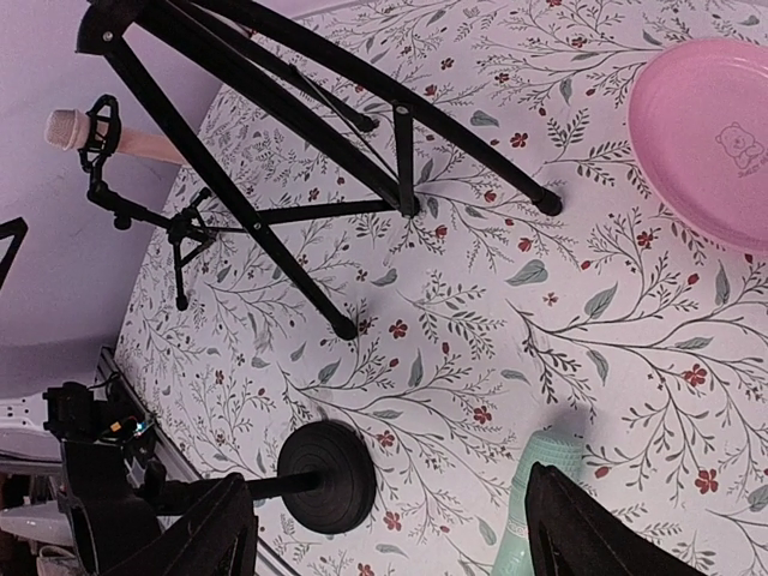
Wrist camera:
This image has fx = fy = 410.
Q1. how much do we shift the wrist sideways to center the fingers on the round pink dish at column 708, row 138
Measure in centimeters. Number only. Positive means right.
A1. 25.6

